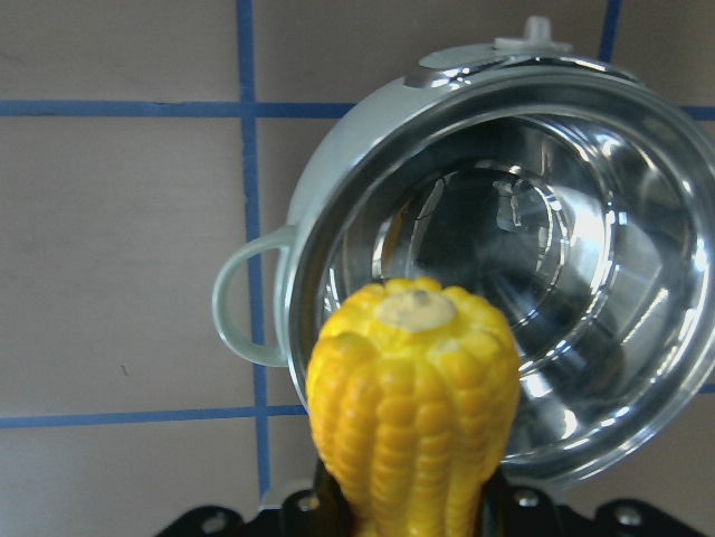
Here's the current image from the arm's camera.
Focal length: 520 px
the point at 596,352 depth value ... 33.8 cm
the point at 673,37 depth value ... 35.0 cm
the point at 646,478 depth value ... 49.3 cm
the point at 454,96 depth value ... 22.9 cm
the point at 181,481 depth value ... 44.7 cm
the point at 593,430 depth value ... 32.0 cm
